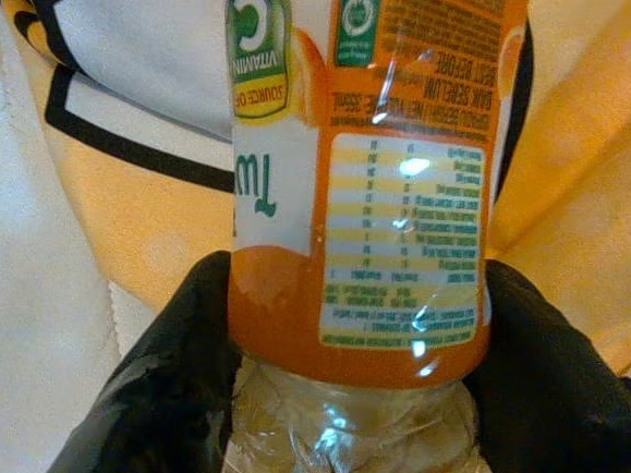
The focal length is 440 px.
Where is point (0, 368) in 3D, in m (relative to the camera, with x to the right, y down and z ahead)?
(-0.083, 0.035, 0.118)

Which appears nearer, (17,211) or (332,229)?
(332,229)

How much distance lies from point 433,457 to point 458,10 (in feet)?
0.214

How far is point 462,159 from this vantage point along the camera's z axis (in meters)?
0.063

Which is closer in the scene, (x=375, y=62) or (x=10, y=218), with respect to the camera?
(x=375, y=62)

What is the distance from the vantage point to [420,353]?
0.061 meters

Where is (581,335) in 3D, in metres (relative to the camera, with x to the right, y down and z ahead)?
(0.039, 0.014, 0.065)

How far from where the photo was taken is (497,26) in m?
0.064

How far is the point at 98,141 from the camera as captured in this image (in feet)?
0.377

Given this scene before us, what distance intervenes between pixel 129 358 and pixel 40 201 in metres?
0.081

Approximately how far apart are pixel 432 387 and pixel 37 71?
0.124m

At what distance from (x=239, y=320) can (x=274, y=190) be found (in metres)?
0.021

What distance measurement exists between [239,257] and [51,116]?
0.269ft

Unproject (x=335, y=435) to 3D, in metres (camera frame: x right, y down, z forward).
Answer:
(0.003, 0.030, 0.067)

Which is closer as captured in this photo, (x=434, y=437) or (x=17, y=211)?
(x=434, y=437)

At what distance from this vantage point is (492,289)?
0.073 m

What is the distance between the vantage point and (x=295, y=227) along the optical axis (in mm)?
60

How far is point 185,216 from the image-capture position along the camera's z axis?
11.2 centimetres

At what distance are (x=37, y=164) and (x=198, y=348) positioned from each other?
0.093 meters

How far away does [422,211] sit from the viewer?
60 millimetres

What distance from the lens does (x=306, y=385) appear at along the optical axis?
0.213 feet
